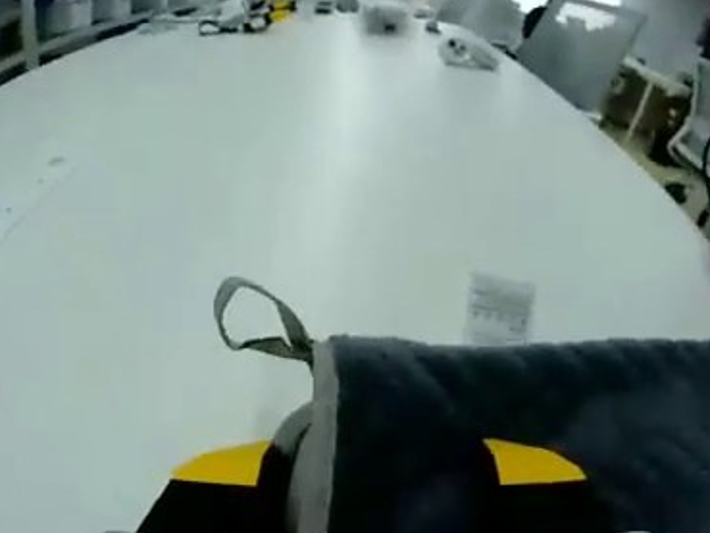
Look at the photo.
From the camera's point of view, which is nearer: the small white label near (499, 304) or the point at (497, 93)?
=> the small white label near (499, 304)
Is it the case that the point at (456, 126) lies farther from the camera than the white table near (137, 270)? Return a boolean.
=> true
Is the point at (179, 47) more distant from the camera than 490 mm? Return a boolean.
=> true
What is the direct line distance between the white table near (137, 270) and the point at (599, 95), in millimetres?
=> approximately 1092 mm
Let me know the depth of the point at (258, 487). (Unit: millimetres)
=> approximately 79 mm
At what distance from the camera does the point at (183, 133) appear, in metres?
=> approximately 0.336 m
